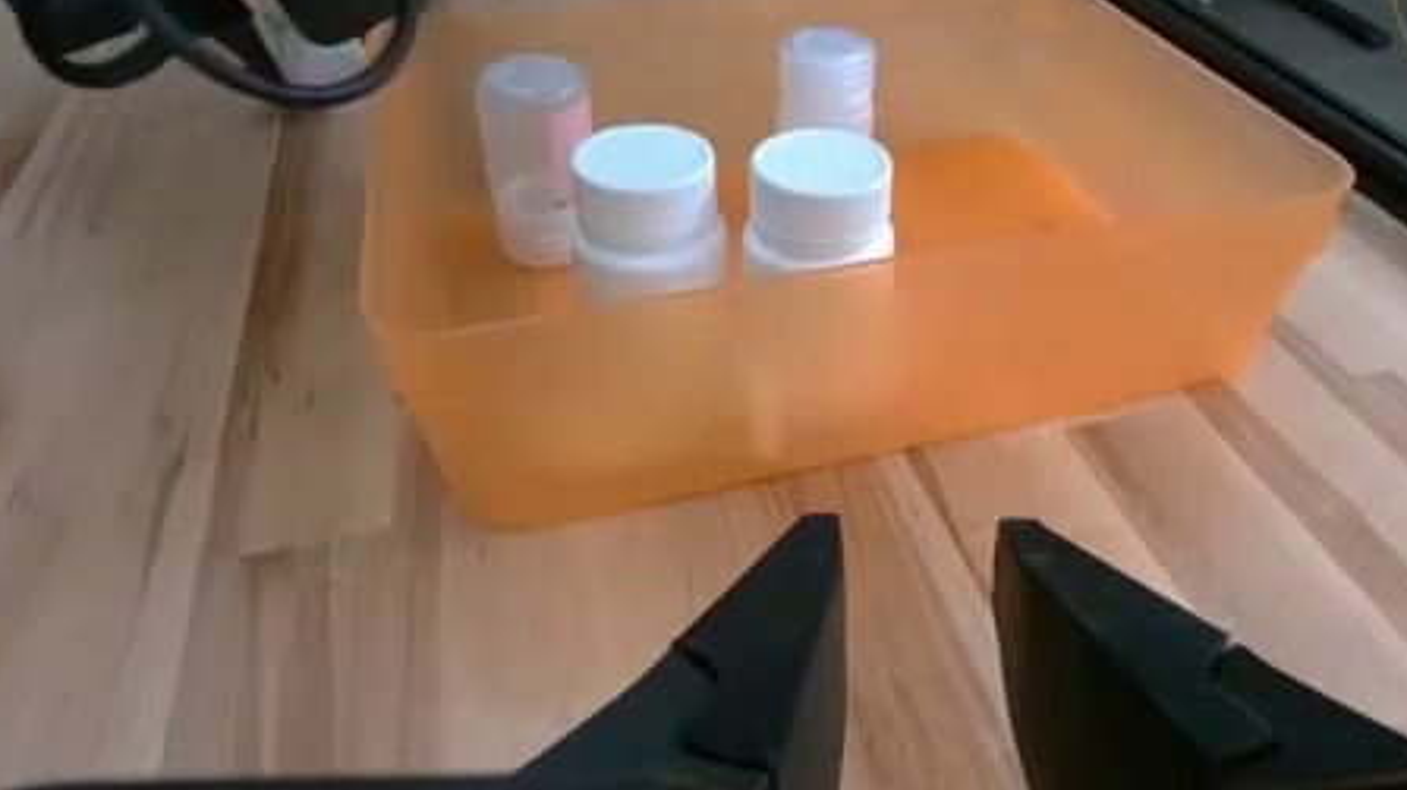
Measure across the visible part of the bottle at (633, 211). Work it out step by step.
Actual span ≈ 3.4 cm
Endpoints: (578, 219), (715, 200)
Span in the image = √((715 − 578)² + (219 − 200)²) = 138 px
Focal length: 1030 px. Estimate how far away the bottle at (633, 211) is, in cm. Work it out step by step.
Depth = focal length × actual span / span in the image = 1030 × 3.4 / 138 = 25.4 cm
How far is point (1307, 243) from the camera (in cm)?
27.1
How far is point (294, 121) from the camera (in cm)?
41.7
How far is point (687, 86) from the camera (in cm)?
37.2
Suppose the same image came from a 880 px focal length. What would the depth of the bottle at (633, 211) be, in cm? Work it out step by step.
Depth = focal length × actual span / span in the image = 880 × 3.4 / 138 = 21.7 cm
